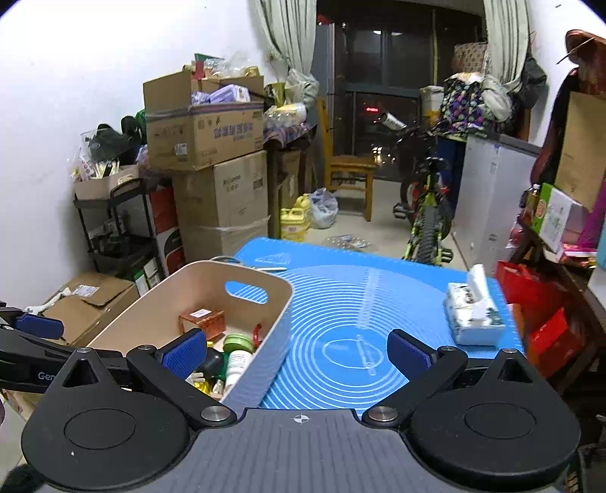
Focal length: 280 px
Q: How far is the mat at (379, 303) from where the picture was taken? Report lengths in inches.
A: 21.7 in
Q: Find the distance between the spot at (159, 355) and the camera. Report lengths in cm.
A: 8.9 cm
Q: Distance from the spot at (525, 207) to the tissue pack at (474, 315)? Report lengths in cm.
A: 103.3 cm
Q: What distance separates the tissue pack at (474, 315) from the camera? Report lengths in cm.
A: 42.0 cm
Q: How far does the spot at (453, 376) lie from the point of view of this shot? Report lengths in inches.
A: 2.8 in
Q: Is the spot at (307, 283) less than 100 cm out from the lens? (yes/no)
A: yes
